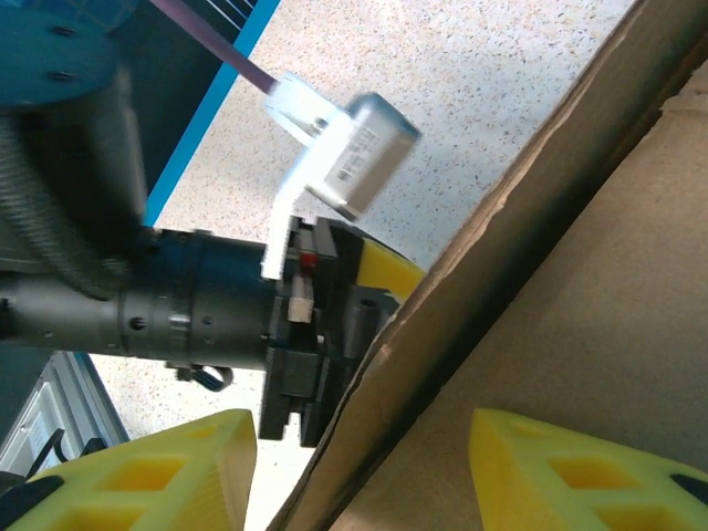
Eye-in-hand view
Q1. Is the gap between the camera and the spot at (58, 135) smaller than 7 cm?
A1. no

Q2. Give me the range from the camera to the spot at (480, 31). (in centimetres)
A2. around 35.4 cm

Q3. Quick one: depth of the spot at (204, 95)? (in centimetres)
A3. around 63.2 cm

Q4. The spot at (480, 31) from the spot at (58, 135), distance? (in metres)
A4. around 0.344 m

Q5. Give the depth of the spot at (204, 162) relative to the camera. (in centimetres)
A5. around 55.2 cm

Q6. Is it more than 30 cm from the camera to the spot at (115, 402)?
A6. yes

